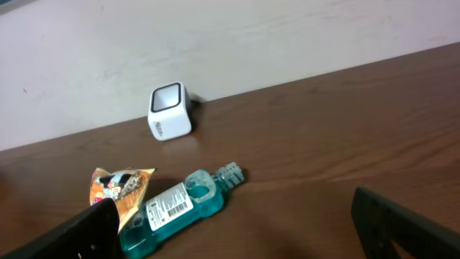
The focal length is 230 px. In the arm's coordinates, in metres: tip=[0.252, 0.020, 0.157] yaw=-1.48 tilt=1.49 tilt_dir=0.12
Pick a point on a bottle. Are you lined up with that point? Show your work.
Bottle: at (171, 208)
Where the gripper would land if it went straight down: below the picture
Offset right in the picture ~ -0.108 m
Offset up in the picture ~ 0.133 m
Picture right, in the arm's axes = (cos(yaw), sin(yaw)) = (cos(-1.48), sin(-1.48)) = (0.091, -0.996)
Picture up, in the arm's axes = (-sin(yaw), cos(yaw)) = (0.996, 0.091)
Move = offset right * picture right + offset up * picture up = -0.108 * (0.091, -0.996) + 0.133 * (0.996, 0.091) = (0.123, 0.120) m
Goal = tip + move = (0.252, 0.020) + (0.123, 0.120) = (0.375, 0.140) m
Length of the move = sqrt(0.123**2 + 0.120**2) = 0.172 m
Lined up (within 0.02 m)? 0.172 >= 0.02, so no
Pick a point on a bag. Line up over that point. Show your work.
Bag: at (118, 185)
Where the gripper would land if it went straight down: below the picture
Offset right in the picture ~ -0.176 m
Offset up in the picture ~ 0.159 m
Picture right, in the arm's axes = (cos(yaw), sin(yaw)) = (cos(-1.48), sin(-1.48)) = (0.091, -0.996)
Picture up, in the arm's axes = (-sin(yaw), cos(yaw)) = (0.996, 0.091)
Move = offset right * picture right + offset up * picture up = -0.176 * (0.091, -0.996) + 0.159 * (0.996, 0.091) = (0.142, 0.190) m
Goal = tip + move = (0.252, 0.020) + (0.142, 0.190) = (0.394, 0.210) m
Length of the move = sqrt(0.142**2 + 0.190**2) = 0.237 m
Lined up before the move (within 0.02 m)? 0.237 >= 0.02, so no
